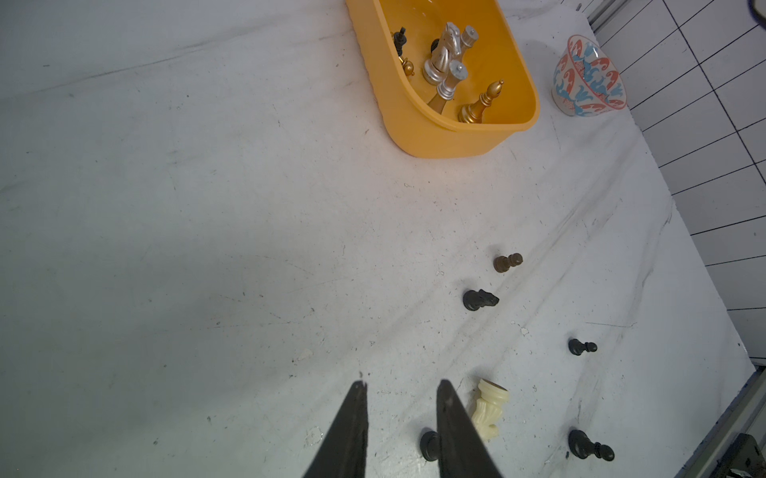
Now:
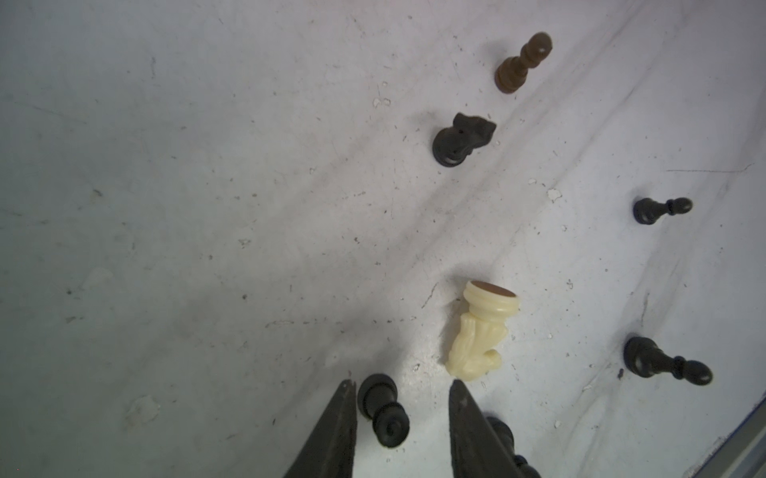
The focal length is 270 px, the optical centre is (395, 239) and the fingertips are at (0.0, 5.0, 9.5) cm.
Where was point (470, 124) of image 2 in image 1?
[486, 295]
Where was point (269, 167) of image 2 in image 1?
[386, 303]
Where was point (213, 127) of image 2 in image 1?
[365, 280]
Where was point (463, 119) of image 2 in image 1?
[483, 292]
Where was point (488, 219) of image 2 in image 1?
[490, 342]
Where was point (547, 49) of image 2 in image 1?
[520, 261]
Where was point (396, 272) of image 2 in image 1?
[442, 369]
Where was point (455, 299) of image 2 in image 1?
[472, 389]
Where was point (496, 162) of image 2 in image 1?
[494, 309]
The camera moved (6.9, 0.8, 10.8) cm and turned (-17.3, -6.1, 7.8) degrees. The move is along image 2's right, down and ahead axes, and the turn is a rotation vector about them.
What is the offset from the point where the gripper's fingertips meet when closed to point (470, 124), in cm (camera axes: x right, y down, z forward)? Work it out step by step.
Same point in image 1: (486, 295)
Lens distortion: small, but non-square pixels can throw off triangulation
Estimated depth: about 10.9 cm
Right of the camera: about 3.0 cm
Down from the camera: about -4.4 cm
From the fingertips = (right, down, depth) - fingertips = (3.0, -4.4, 10.9) - (0.0, 5.0, 9.5) = (3.0, -9.4, 1.4) cm
Is that point where the fingertips would close? no
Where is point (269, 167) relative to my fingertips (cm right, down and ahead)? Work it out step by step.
Same point in image 1: (386, 303)
Lens distortion: small
Without the rotation = (386, 303) rotated by (17.3, 6.1, -7.8) degrees = (418, 219)
Shift in x = 418 - 269 = 149 px
Pixels from centre = 418 - 395 = 23 px
Depth = (focal length * move right - pixels from centre * move ahead) / shift = (270 * 6.9 - 23 * 10.8) / 149 = (1863 - 248.4) / 149 = 1614.6 / 149 = 10.8 cm
Right of the camera: about -5.1 cm
Down from the camera: about -2.7 cm
From the fingertips = (right, down, depth) - fingertips = (-5.1, -2.7, 10.8) - (0.0, 5.0, 9.5) = (-5.1, -7.7, 1.3) cm
Is that point where the fingertips would close? no
